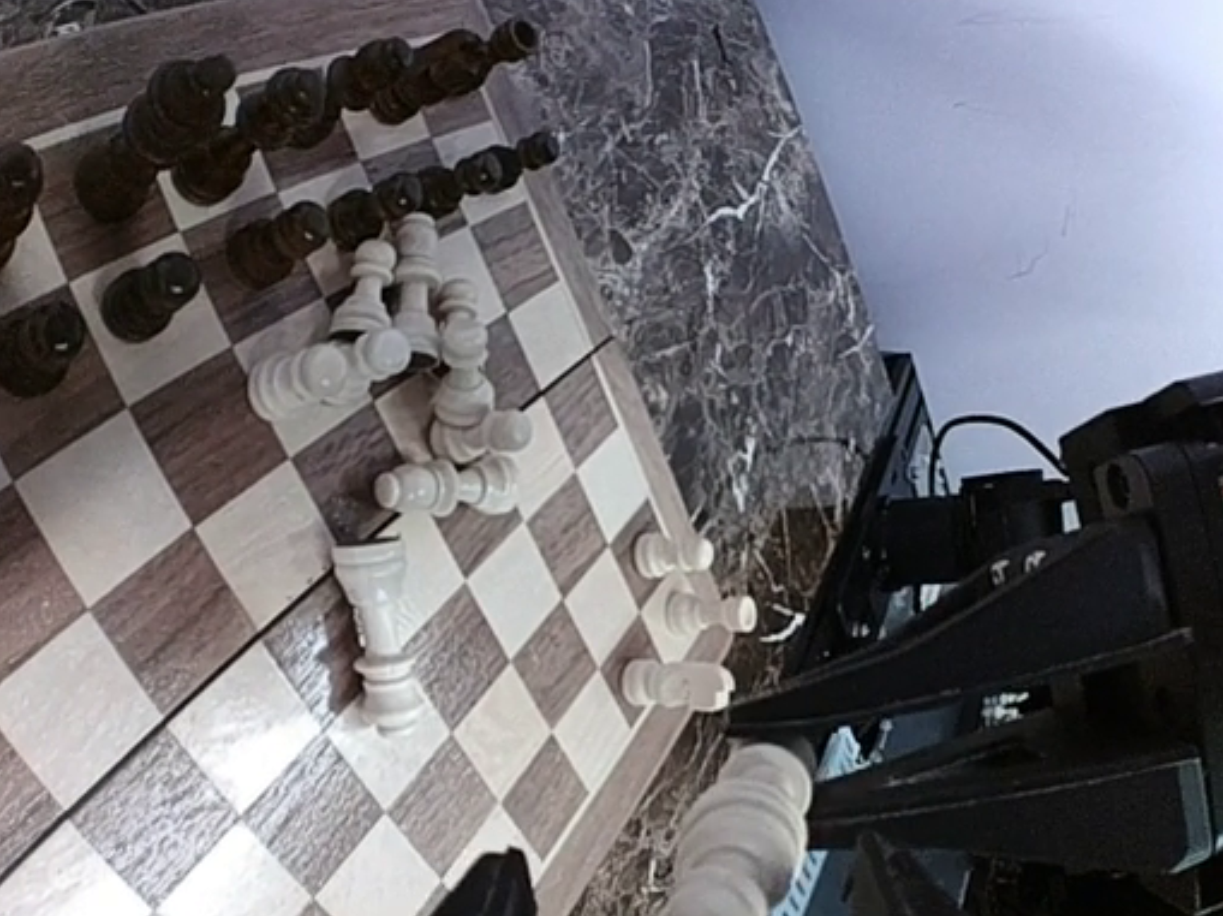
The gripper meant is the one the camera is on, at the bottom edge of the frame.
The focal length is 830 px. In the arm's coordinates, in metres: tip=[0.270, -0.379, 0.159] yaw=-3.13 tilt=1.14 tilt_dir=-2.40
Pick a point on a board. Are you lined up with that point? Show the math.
Board: at (174, 828)
Spot straight below the gripper: (692, 885)
Gap right in the picture ≈ -0.014 m
Gap up in the picture ≈ -0.013 m (as if seen from straight overhead; perspective puts the point's pixel above the landing spot)
Picture right, in the arm's axes = (cos(yaw), sin(yaw)) = (cos(-3.13), sin(-3.13)) = (-1.000, -0.012)
Picture up, in the arm's axes = (-sin(yaw), cos(yaw)) = (0.012, -1.000)
Move = gap right × picture right + gap up × picture up = -0.014 × (-1.000, -0.012) + (-0.013) × (0.012, -1.000) = (0.014, 0.013) m
Target = tip + move = (0.270, -0.379) + (0.014, 0.013) = (0.284, -0.366) m
Length of the move = √(0.014² + 0.013²) = 0.019 m
Lined up (within 0.02 m)? 0.019 < 0.02, so yes
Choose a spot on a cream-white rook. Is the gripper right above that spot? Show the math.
Cream-white rook: at (371, 570)
Spot straight below the gripper: (692, 885)
Gap right in the picture ≈ 0.028 m (as if seen from straight overhead; perspective puts the point's pixel left of the landing spot)
Gap up in the picture ≈ 0.047 m
Picture right, in the arm's axes = (cos(yaw), sin(yaw)) = (cos(-3.13), sin(-3.13)) = (-1.000, -0.012)
Picture up, in the arm's axes = (-sin(yaw), cos(yaw)) = (0.012, -1.000)
Move = gap right × picture right + gap up × picture up = 0.028 × (-1.000, -0.012) + 0.047 × (0.012, -1.000) = (-0.027, -0.047) m
Target = tip + move = (0.270, -0.379) + (-0.027, -0.047) = (0.243, -0.426) m
Length of the move = √((-0.027)² + (-0.047)²) = 0.054 m
Lined up (within 0.02 m)? 0.054 ≥ 0.02, so no
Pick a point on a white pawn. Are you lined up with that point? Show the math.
White pawn: at (296, 378)
Spot straight below the gripper: (692, 885)
Gap right in the picture ≈ 0.000 m
Gap up in the picture ≈ 0.085 m
Picture right, in the arm's axes = (cos(yaw), sin(yaw)) = (cos(-3.13), sin(-3.13)) = (-1.000, -0.012)
Picture up, in the arm's axes = (-sin(yaw), cos(yaw)) = (0.012, -1.000)
Move = gap right × picture right + gap up × picture up = 0.000 × (-1.000, -0.012) + 0.085 × (0.012, -1.000) = (0.001, -0.085) m
Target = tip + move = (0.270, -0.379) + (0.001, -0.085) = (0.271, -0.464) m
Length of the move = √(0.001² + (-0.085)²) = 0.085 m
Lined up (within 0.02 m)? 0.085 ≥ 0.02, so no
